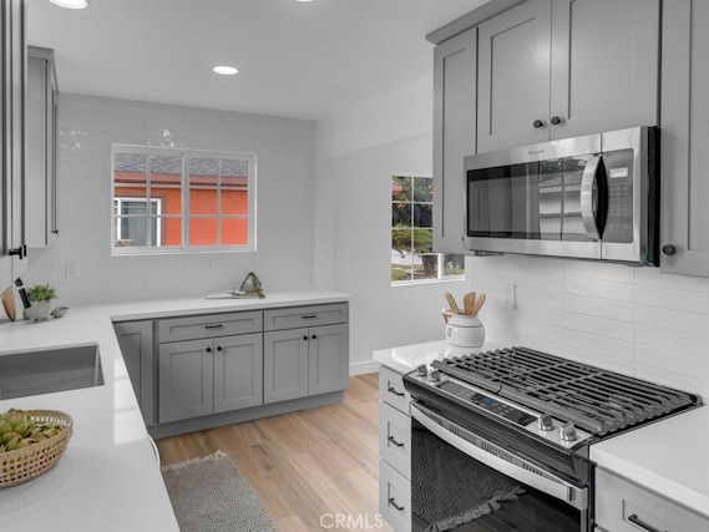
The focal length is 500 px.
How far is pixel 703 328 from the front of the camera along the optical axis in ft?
5.54

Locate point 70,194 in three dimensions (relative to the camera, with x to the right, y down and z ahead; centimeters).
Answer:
(-204, -51, 351)

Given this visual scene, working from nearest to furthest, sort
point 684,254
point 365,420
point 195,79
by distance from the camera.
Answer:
point 684,254, point 195,79, point 365,420

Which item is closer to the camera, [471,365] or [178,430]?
[471,365]

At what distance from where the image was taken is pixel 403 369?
2137 millimetres

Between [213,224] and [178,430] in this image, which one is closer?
[178,430]

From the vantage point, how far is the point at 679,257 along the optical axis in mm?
1522

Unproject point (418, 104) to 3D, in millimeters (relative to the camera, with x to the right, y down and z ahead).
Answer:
(405, -1039, 3212)

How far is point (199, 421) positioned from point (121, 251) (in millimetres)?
1438

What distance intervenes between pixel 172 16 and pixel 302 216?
94.4 inches

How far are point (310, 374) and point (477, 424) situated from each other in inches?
94.8

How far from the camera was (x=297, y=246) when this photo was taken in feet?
14.6

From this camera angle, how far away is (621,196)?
62.8 inches

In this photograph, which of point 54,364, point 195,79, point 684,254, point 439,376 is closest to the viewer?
point 684,254

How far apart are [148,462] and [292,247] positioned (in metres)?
3.23

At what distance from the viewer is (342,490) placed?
2.73 meters

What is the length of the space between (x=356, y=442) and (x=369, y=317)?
5.54 feet

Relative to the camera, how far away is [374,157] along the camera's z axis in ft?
15.8

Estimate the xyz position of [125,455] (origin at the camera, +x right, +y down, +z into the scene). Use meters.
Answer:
(-0.61, 0.50, 1.30)

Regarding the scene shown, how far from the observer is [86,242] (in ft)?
11.7

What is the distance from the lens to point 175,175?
157 inches

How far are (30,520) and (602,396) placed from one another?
1.61m
